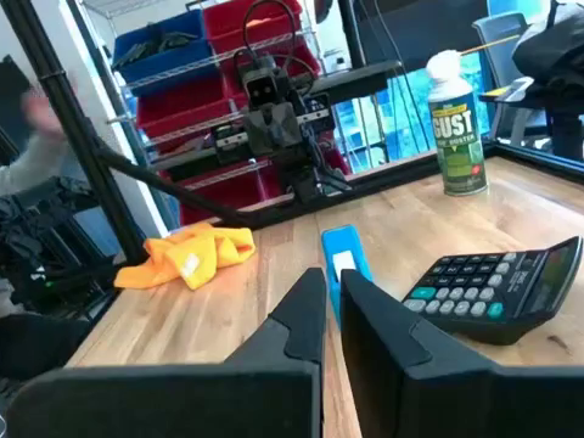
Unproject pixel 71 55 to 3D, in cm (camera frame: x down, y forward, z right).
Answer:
(-118.3, 286.5, -159.4)

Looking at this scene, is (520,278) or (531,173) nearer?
(520,278)

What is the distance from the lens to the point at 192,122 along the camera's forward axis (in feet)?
8.934

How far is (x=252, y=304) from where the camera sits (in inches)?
20.01

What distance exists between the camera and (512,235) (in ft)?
1.525

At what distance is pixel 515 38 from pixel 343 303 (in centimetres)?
261.6

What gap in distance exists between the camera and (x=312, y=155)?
2.429 feet

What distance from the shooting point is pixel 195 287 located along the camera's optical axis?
1.998ft

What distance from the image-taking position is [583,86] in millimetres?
1022

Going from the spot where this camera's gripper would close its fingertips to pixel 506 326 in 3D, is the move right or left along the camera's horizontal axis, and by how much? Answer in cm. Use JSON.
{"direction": "right", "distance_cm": 15.1}

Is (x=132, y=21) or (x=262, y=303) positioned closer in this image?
(x=262, y=303)

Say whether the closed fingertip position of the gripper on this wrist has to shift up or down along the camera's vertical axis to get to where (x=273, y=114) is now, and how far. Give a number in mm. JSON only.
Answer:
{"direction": "up", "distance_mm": 165}

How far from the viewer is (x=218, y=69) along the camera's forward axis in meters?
2.701

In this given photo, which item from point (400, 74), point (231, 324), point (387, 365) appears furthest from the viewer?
point (400, 74)

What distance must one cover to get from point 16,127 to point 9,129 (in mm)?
59

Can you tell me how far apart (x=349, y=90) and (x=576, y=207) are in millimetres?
758

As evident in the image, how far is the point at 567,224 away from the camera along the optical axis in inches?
17.69

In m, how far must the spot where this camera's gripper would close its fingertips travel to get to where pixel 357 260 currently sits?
0.308

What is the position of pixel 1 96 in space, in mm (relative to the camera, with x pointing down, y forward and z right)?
(-811, 2638, -1923)

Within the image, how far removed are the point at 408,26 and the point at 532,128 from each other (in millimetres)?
1762

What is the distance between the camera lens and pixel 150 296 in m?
0.639

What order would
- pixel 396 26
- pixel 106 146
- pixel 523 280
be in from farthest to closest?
pixel 396 26, pixel 106 146, pixel 523 280

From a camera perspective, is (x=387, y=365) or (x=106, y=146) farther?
(x=106, y=146)

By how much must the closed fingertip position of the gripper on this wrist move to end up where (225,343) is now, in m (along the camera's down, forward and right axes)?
(0.122, 0.336, -0.087)

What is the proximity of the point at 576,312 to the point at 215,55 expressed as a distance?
2.695m

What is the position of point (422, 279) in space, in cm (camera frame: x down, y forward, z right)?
(6.3, 41.1, 13.8)

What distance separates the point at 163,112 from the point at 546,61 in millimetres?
2359
